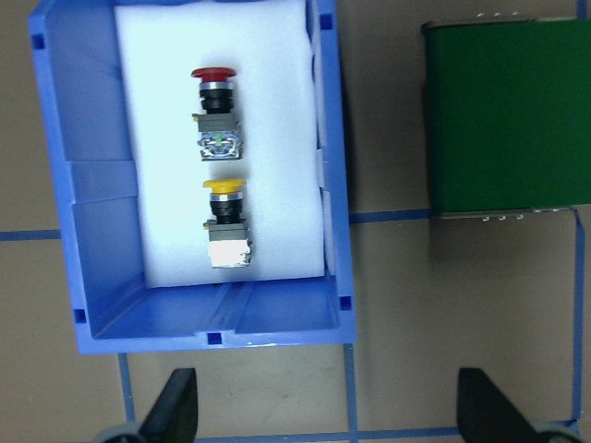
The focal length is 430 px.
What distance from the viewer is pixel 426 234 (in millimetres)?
432

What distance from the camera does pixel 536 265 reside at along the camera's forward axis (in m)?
0.436

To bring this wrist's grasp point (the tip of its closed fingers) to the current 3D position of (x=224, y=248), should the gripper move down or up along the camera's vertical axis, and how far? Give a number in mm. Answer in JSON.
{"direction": "up", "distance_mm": 35}

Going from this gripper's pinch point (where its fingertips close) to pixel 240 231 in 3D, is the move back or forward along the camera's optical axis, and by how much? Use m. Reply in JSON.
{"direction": "forward", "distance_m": 0.217}

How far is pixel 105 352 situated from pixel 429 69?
0.334 m

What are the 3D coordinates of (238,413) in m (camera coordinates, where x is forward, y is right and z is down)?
(0.462, -0.064, 0.206)

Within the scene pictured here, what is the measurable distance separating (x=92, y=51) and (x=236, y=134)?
128mm

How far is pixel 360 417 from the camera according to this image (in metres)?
0.462

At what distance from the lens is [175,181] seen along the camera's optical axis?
0.397m

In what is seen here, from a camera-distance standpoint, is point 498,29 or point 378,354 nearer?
point 498,29

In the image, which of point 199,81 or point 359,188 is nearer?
point 199,81

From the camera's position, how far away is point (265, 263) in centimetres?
40.4

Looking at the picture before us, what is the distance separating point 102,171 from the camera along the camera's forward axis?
0.335 metres

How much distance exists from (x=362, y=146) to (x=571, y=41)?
18.8 cm

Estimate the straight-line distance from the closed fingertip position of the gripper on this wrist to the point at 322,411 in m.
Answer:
0.334

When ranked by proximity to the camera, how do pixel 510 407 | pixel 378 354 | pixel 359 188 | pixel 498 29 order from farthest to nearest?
pixel 378 354 > pixel 359 188 > pixel 498 29 > pixel 510 407

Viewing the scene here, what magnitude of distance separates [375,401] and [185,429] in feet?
1.216

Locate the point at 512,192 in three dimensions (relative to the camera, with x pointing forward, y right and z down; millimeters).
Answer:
(355, 178, -26)

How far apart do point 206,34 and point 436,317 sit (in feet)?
1.162

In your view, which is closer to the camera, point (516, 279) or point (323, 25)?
point (323, 25)

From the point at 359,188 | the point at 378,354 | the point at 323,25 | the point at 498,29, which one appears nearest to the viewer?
the point at 323,25

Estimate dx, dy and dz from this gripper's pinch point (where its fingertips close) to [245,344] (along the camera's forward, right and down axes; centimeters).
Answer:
(14.4, -5.0, 2.9)

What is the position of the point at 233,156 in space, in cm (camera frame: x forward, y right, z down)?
(36.5, -5.5, -5.7)

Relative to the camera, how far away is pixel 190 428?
13.8cm

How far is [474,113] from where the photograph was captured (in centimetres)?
34.8

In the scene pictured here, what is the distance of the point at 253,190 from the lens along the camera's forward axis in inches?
15.58

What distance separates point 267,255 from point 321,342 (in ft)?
0.404
